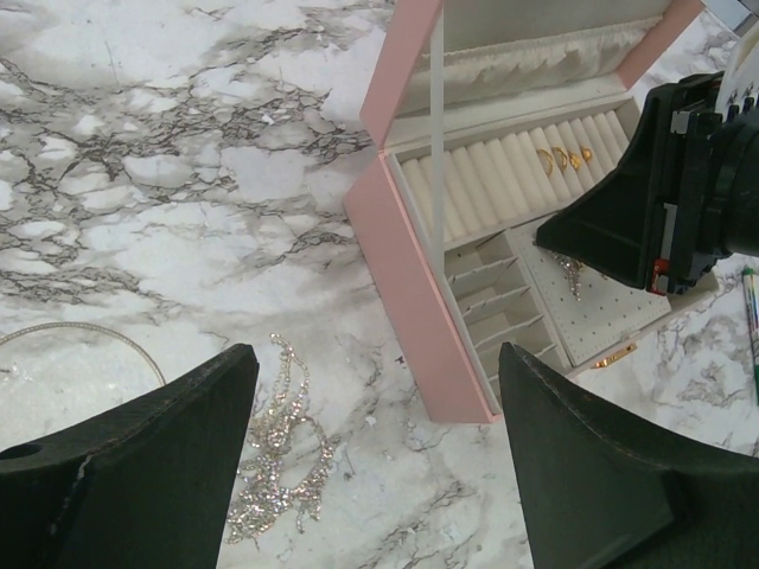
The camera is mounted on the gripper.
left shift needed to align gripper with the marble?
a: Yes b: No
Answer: a
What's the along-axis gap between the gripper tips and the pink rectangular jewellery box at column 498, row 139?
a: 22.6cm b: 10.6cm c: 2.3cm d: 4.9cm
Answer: a
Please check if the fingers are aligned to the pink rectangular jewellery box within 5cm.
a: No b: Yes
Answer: a
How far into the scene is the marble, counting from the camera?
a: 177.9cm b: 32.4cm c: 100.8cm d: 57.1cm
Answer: b
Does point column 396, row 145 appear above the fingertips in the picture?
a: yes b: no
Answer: a
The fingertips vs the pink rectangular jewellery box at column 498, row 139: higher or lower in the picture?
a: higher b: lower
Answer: b
